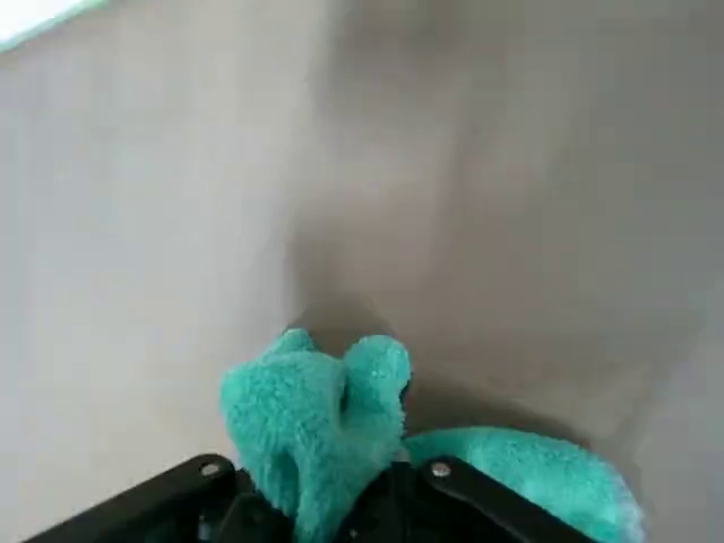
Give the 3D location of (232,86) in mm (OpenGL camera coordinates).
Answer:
(-40, 58, -132)

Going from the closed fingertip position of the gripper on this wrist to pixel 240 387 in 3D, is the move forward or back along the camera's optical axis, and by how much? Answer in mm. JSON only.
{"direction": "back", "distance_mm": 54}

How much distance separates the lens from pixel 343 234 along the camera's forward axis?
5.52 inches

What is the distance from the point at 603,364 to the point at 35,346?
0.219 m

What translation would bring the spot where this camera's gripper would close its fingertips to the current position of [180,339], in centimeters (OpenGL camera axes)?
(-6.2, 2.7, -1.1)

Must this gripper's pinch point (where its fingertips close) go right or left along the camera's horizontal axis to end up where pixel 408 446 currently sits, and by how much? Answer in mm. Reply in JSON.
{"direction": "right", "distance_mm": 23}

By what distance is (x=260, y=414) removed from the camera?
0.322ft

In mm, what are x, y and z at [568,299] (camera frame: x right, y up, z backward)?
(62, -7, -133)

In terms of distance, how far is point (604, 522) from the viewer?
0.421 ft

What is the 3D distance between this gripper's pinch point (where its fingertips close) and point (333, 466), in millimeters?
63

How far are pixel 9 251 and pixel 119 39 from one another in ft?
0.315

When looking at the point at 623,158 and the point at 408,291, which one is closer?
the point at 623,158

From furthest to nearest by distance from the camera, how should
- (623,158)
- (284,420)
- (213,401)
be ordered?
(213,401) > (623,158) > (284,420)

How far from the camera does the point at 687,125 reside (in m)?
0.112

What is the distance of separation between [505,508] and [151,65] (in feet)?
0.506

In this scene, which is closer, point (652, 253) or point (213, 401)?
point (652, 253)

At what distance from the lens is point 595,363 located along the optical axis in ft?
0.452

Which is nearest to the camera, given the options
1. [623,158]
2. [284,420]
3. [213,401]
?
[284,420]

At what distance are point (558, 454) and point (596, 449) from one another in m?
0.025

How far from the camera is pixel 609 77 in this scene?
0.112 m

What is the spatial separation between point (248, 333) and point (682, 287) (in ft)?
0.457

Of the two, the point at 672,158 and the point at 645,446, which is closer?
the point at 672,158

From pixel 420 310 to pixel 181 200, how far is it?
88 mm

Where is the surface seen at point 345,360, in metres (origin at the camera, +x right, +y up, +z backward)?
(-0.005, -0.023, -0.125)

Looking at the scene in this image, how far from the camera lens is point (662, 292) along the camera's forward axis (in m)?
0.127

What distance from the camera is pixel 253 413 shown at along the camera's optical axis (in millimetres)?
99

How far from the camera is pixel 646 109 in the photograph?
0.113 m
